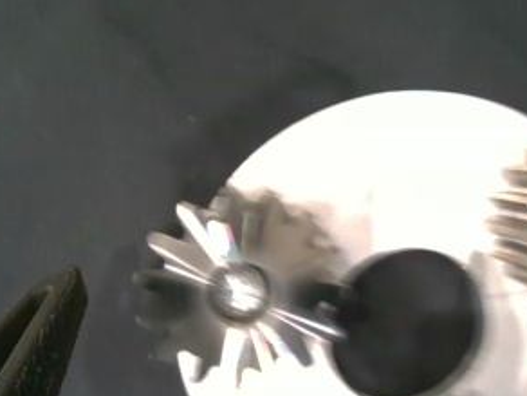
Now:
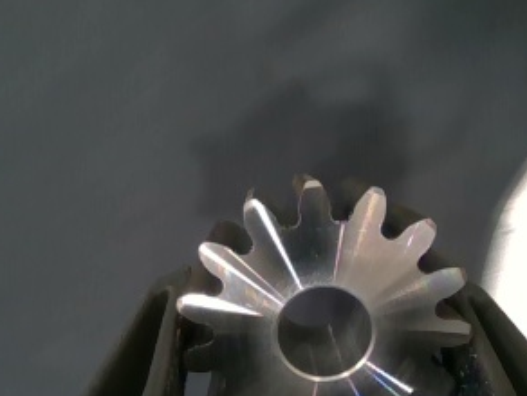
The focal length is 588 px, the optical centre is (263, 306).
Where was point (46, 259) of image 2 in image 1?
out of view
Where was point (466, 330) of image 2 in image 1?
on the gripper
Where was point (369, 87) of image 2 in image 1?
[9, 201]
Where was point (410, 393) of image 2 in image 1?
on the gripper
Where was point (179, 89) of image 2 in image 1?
out of view
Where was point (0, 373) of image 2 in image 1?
out of view
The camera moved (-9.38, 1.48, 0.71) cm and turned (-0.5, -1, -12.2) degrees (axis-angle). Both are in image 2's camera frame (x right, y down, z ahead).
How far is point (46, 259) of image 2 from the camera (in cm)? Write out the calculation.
Match in image 1: out of view, so can't triangulate
Depth by eye ≈ 18.1 cm
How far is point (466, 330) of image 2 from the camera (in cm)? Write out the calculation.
Match in image 1: it moves with the camera, so can't triangulate
Depth by eye ≈ 9.9 cm
